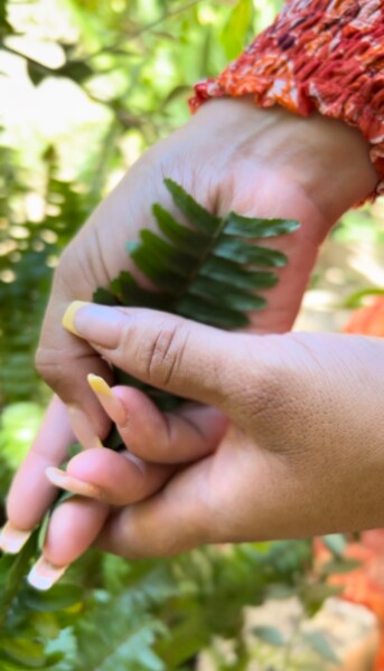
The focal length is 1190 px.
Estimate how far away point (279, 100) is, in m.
0.43
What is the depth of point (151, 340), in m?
0.39
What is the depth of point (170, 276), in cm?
42.7
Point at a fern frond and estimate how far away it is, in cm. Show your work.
Position in the image: (203, 264)
Endpoints: (95, 295), (283, 255)
Apparent size = √((283 − 95)² + (295 − 255)²) = 192 px
True size ≈ 6.8 cm
Depth = focal length × true size ÷ apparent size = 1190 × 6.8 ÷ 192 = 42.1 cm
